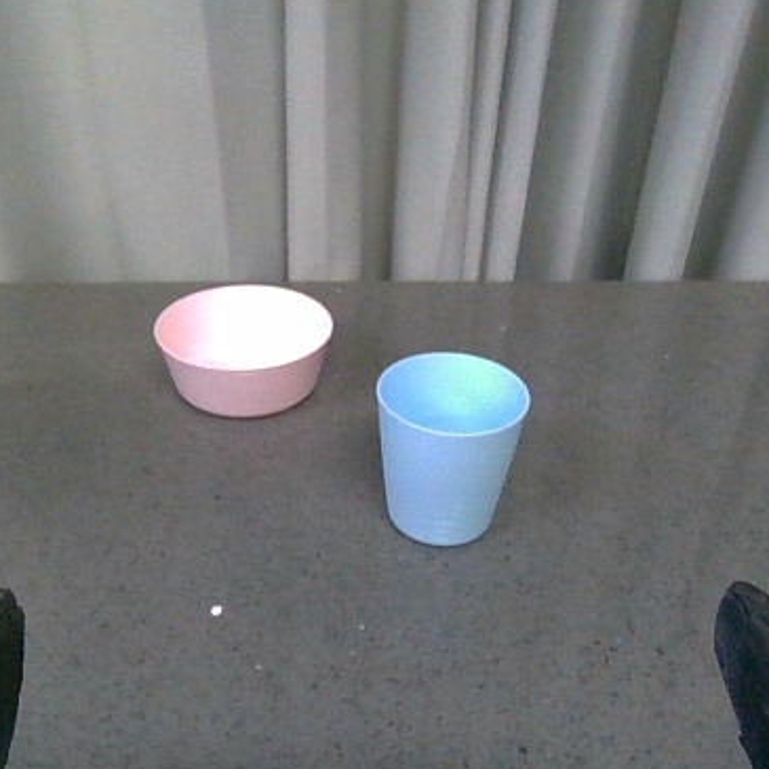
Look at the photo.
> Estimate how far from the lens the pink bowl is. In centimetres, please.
63.9
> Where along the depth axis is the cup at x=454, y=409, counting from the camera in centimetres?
47.3
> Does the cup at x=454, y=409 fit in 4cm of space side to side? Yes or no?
no
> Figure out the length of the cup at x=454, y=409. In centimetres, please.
10.6
